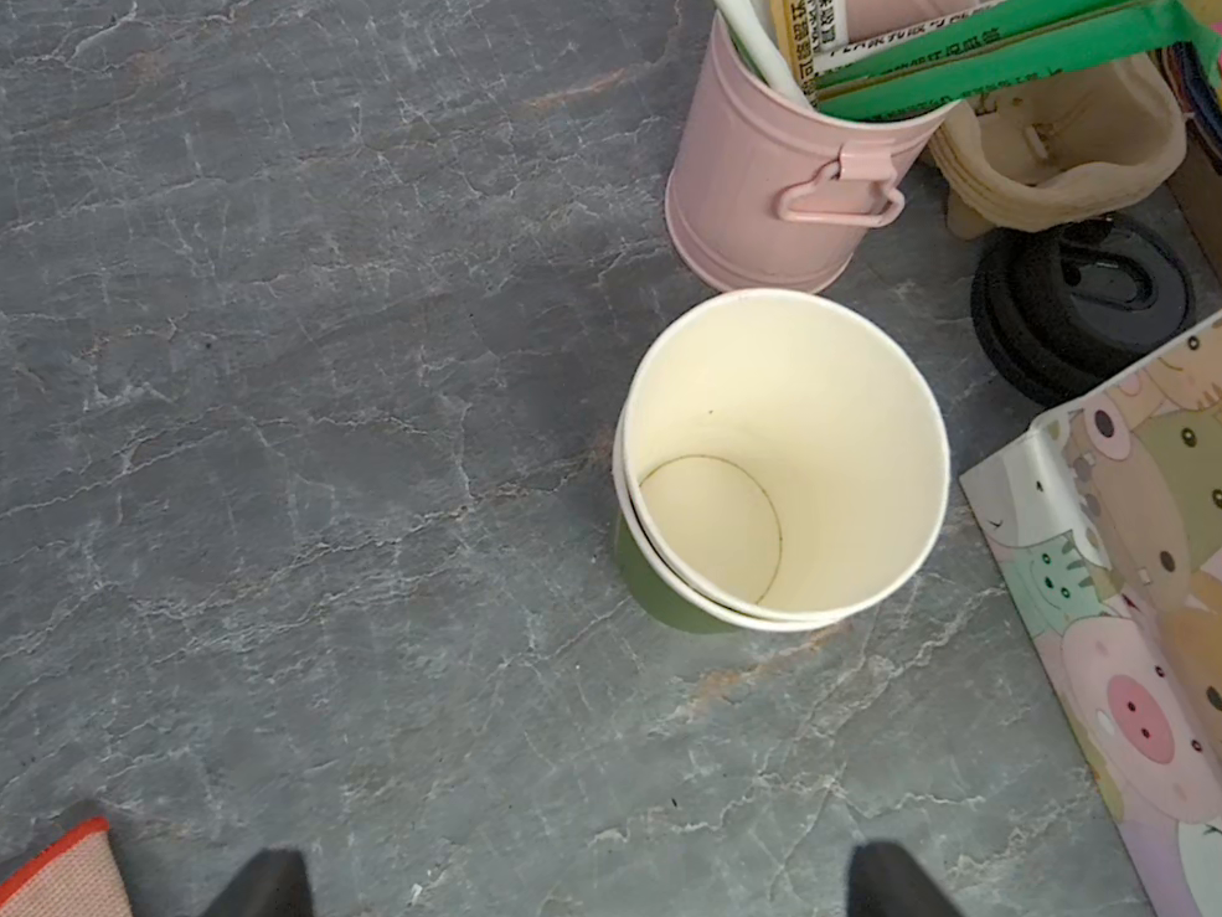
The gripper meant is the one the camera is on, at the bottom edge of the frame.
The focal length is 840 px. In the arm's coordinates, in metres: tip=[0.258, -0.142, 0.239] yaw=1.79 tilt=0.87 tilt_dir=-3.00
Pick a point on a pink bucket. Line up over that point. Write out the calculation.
Pink bucket: at (784, 180)
Spot straight below the gripper: (507, 829)
Gap right in the picture ≈ 0.096 m
Gap up in the picture ≈ 0.205 m
Picture right, in the arm's axes = (cos(yaw), sin(yaw)) = (cos(1.79), sin(1.79)) = (-0.217, 0.976)
Picture up, in the arm's axes = (-sin(yaw), cos(yaw)) = (-0.976, -0.217)
Move = gap right × picture right + gap up × picture up = 0.096 × (-0.217, 0.976) + 0.205 × (-0.976, -0.217) = (-0.221, 0.049) m
Goal = tip + move = (0.258, -0.142) + (-0.221, 0.049) = (0.037, -0.093) m
Distance to move = √((-0.221)² + 0.049²) = 0.226 m
Lined up before the move (within 0.02 m)? 0.226 ≥ 0.02, so no
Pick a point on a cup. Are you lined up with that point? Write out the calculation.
Cup: at (784, 459)
Spot straight below the gripper: (507, 829)
Gap right in the picture ≈ 0.099 m
Gap up in the picture ≈ 0.116 m
Picture right, in the arm's axes = (cos(yaw), sin(yaw)) = (cos(1.79), sin(1.79)) = (-0.217, 0.976)
Picture up, in the arm's axes = (-sin(yaw), cos(yaw)) = (-0.976, -0.217)
Move = gap right × picture right + gap up × picture up = 0.099 × (-0.217, 0.976) + 0.116 × (-0.976, -0.217) = (-0.135, 0.071) m
Goal = tip + move = (0.258, -0.142) + (-0.135, 0.071) = (0.123, -0.071) m
Distance to move = √((-0.135)² + 0.071²) = 0.153 m
Lined up (within 0.02 m)? 0.153 ≥ 0.02, so no
